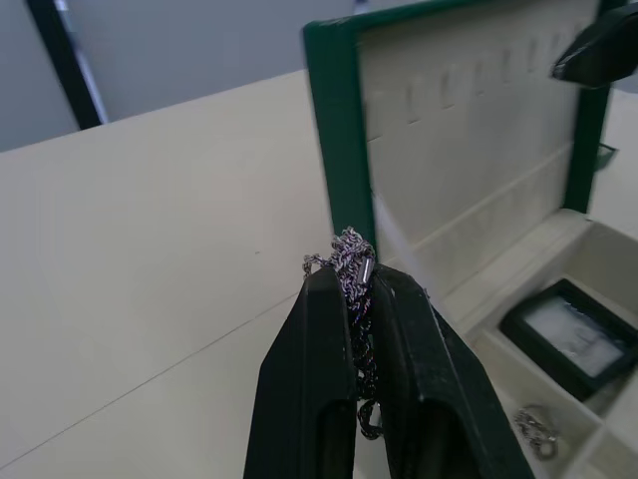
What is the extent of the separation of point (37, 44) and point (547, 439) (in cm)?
98.5

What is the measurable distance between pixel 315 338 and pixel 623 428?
217 millimetres

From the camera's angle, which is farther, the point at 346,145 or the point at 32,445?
the point at 32,445

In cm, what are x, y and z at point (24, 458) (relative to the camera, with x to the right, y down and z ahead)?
(-17.5, 13.0, 23.4)

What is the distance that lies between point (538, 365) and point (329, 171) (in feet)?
0.605

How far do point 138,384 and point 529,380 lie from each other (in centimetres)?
25.1

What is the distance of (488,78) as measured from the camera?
0.692ft

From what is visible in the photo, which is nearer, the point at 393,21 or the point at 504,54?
the point at 393,21

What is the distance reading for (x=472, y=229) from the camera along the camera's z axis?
0.250 m

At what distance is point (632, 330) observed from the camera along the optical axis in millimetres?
244

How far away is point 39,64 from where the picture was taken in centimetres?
76.7

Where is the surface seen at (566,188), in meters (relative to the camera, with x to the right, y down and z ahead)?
(0.197, -0.042, 0.305)

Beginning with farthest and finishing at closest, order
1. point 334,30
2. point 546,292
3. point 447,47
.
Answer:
point 546,292
point 447,47
point 334,30

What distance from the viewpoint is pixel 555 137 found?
27.4 centimetres

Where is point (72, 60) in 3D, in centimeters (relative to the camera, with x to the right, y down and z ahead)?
(-49.4, -36.5, 78.4)

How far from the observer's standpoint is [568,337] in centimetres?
24.8

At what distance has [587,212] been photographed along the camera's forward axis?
0.986 feet

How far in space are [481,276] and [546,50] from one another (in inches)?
5.74

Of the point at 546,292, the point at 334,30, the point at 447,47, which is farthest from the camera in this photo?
the point at 546,292

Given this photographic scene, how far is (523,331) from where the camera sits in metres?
0.247

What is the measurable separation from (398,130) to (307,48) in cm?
5.9

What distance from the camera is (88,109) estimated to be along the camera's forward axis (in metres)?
0.846

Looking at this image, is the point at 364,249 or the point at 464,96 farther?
the point at 464,96
